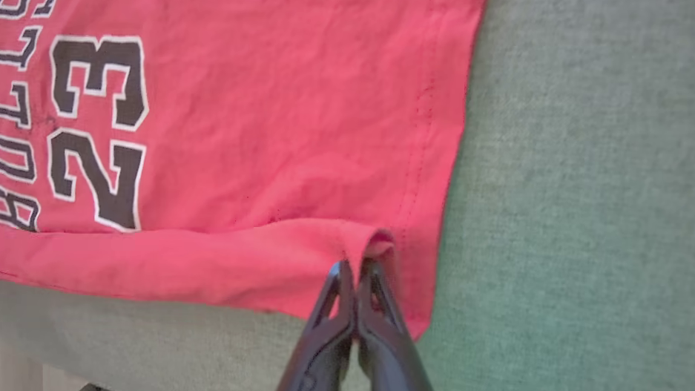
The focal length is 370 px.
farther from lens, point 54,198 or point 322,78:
Point 54,198.
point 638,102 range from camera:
4in.
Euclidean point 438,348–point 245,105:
6in.
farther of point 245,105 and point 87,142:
Point 87,142.
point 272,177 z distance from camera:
7in.
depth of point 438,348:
6in.
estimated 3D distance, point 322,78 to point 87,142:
6in.
